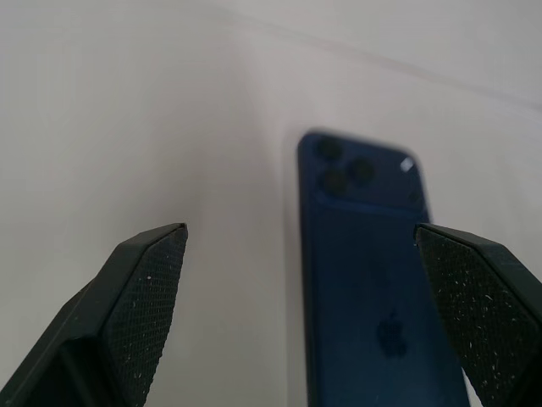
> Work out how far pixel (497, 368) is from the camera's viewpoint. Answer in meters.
0.066
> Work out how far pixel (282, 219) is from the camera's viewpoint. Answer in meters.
0.168
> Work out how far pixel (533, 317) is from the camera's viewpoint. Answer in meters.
0.058
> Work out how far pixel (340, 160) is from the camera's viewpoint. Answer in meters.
0.178
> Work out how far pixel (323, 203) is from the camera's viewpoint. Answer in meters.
0.163
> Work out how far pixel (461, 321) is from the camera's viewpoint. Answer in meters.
0.078
